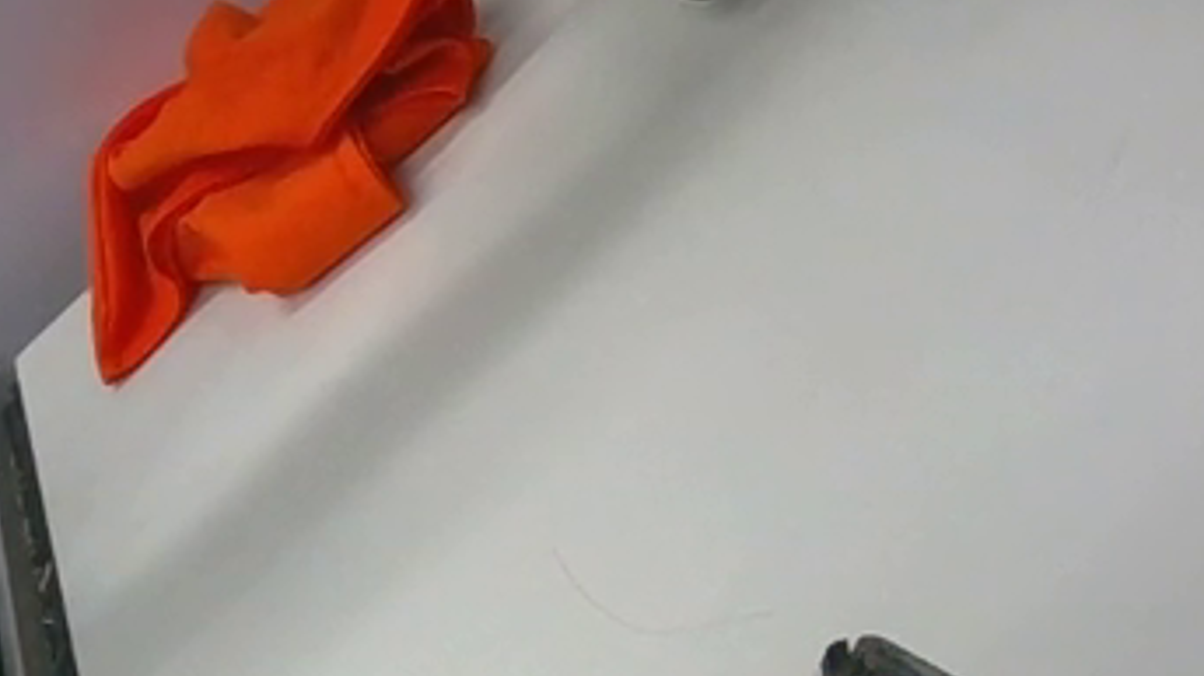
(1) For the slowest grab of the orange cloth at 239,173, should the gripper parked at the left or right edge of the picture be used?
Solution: right
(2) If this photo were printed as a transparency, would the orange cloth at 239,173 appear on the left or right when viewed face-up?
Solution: left
